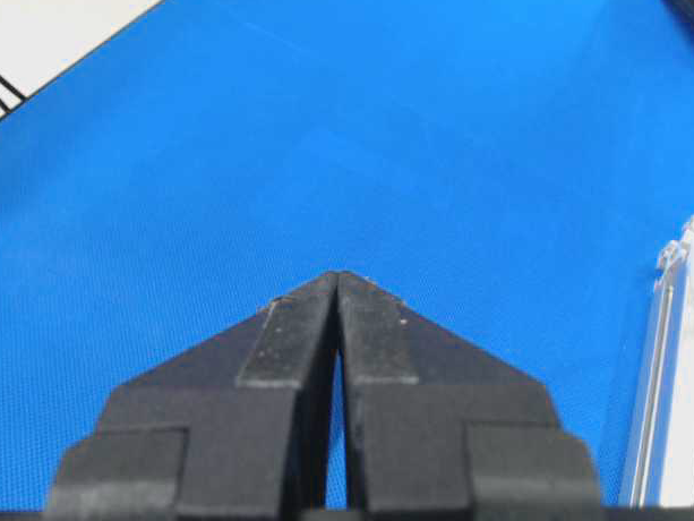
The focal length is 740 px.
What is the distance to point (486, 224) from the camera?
0.324m

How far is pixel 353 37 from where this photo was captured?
405 millimetres

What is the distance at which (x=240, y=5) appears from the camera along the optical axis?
40.6 cm

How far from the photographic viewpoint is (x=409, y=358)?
10.4 cm

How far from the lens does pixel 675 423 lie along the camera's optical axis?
0.831 feet

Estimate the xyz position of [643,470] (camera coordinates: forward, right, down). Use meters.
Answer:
(0.252, 0.102, 0.072)

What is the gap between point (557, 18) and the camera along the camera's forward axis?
468 mm

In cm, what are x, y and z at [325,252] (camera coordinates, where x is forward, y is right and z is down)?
(29.8, -0.9, -0.3)

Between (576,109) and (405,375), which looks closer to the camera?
(405,375)

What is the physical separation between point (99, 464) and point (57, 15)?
390 millimetres

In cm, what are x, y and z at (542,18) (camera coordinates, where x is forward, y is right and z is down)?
(46.4, 12.3, -15.2)

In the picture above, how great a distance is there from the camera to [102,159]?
30.8cm

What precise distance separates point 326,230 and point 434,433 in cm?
22.7

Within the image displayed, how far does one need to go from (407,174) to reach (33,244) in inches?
6.34

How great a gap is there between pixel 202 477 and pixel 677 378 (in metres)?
0.231

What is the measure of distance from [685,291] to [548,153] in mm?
111

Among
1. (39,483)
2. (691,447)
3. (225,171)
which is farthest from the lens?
(225,171)

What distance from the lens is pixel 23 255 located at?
0.880 ft

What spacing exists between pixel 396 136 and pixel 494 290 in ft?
0.319

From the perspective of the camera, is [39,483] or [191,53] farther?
[191,53]

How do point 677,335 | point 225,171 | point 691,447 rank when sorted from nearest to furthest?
point 691,447, point 677,335, point 225,171

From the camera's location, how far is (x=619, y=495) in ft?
0.822

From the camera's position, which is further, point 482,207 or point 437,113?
point 437,113
